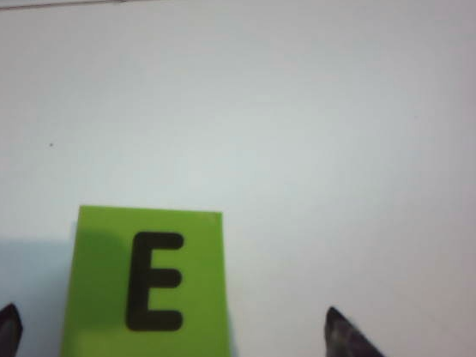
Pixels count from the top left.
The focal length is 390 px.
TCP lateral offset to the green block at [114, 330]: left 2 centimeters
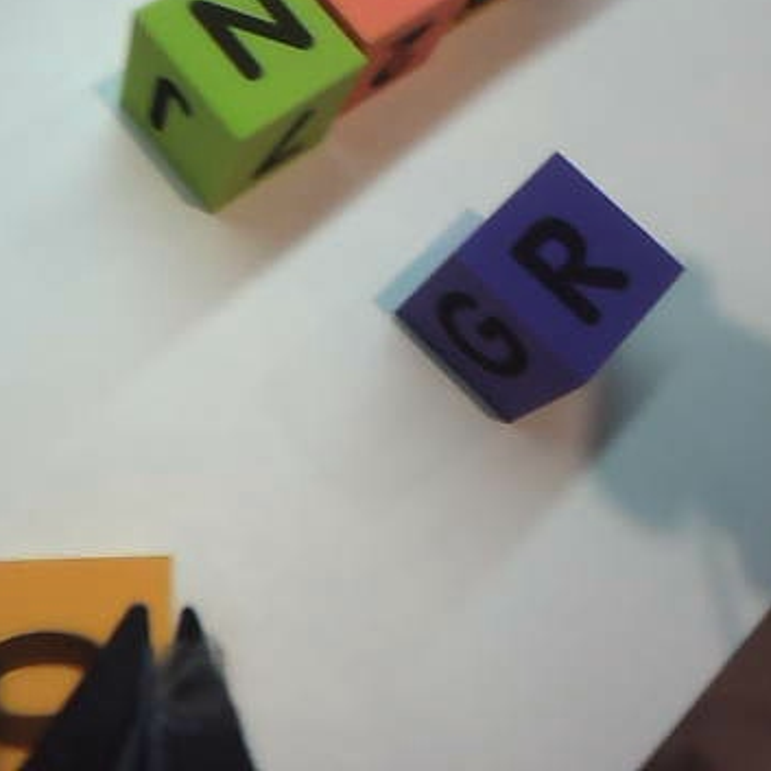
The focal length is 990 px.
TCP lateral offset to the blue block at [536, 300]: right 8 centimeters
